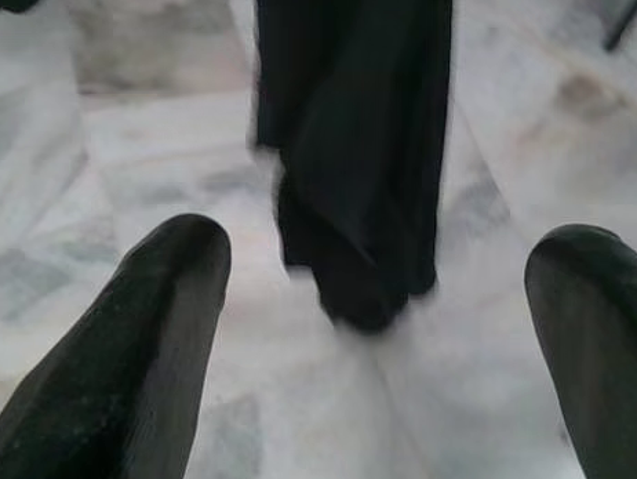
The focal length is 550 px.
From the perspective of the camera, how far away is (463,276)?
0.816 m

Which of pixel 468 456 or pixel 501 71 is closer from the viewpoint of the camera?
pixel 468 456

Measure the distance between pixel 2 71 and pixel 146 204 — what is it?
1.314 ft

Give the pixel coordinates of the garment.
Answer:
[355,102]

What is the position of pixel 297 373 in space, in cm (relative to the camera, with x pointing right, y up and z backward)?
(-2.8, -18.4, -76.4)

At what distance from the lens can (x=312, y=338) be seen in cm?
78.2

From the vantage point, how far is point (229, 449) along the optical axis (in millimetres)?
733

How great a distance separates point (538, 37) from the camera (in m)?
0.975

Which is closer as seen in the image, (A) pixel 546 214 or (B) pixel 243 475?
(B) pixel 243 475

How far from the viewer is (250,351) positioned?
78.2 cm

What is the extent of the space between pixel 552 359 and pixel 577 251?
0.76 inches

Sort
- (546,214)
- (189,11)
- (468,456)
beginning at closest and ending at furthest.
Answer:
(468,456) → (546,214) → (189,11)

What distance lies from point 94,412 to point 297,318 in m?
0.747

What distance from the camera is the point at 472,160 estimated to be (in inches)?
35.16

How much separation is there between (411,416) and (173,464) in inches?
27.84

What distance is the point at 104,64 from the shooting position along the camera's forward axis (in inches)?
38.82

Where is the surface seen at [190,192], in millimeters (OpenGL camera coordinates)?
(-203, 74, -893)

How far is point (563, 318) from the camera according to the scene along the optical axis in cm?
8.6
